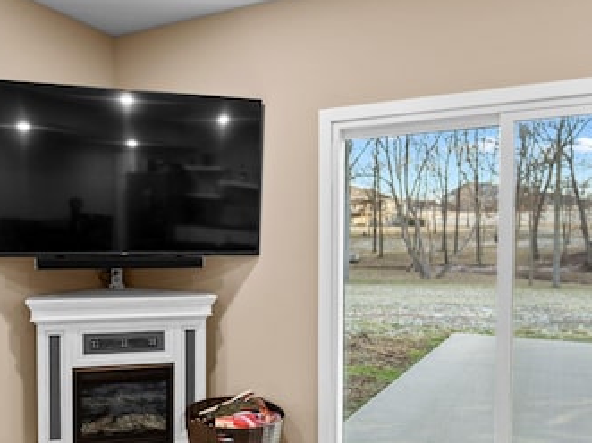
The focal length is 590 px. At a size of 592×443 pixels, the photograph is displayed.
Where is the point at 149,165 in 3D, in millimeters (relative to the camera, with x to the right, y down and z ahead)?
(-808, -306, 3168)

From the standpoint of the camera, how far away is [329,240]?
125 inches

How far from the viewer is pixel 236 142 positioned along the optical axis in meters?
3.26

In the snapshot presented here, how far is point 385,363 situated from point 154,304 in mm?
1296

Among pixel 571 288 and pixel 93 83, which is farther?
pixel 93 83

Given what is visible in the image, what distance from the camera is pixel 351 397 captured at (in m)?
3.24

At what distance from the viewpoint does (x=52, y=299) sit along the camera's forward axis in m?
2.97

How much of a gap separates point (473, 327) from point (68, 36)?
2796mm

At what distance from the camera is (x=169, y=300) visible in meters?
3.15

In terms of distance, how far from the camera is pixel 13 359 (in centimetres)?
305

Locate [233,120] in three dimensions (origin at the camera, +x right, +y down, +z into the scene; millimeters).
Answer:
(-354, -553, 3259)

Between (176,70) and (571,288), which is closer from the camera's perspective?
(571,288)

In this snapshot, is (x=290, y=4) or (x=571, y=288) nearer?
(x=571, y=288)

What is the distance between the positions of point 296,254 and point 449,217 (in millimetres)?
819

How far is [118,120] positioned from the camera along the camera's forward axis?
3.12m

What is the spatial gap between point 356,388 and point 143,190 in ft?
5.26

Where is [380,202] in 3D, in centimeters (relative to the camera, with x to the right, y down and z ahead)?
(44, -9, 322)

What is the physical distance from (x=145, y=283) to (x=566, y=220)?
7.80 feet

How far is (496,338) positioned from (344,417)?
3.06ft

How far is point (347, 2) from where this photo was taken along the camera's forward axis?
10.3 ft

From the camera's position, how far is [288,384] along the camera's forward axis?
3.25m
